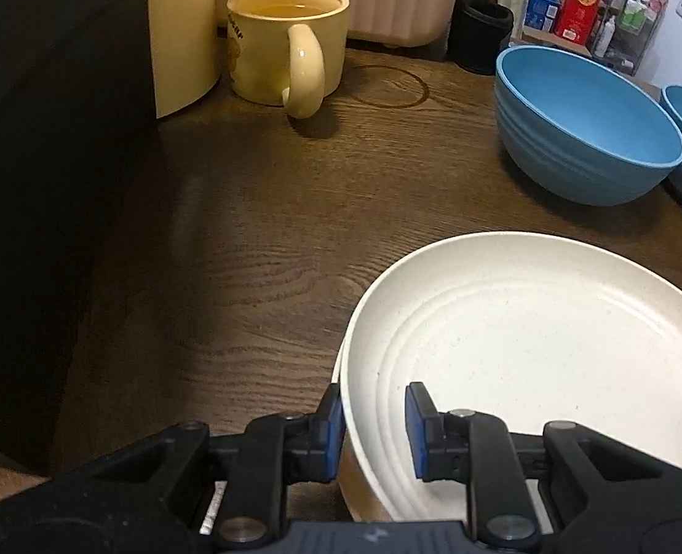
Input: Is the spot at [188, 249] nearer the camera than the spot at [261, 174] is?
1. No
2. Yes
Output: 2. Yes
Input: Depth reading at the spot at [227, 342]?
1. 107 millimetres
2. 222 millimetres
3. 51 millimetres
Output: 2. 222 millimetres
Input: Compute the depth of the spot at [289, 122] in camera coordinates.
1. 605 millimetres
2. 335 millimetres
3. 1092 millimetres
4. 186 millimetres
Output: 2. 335 millimetres
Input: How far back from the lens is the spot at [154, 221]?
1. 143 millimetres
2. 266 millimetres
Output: 2. 266 millimetres
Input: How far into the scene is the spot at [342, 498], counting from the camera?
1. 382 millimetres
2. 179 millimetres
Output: 2. 179 millimetres
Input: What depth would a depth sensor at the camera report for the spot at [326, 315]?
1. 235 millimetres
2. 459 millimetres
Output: 1. 235 millimetres
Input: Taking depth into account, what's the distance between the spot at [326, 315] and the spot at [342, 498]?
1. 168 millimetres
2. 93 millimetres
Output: 2. 93 millimetres
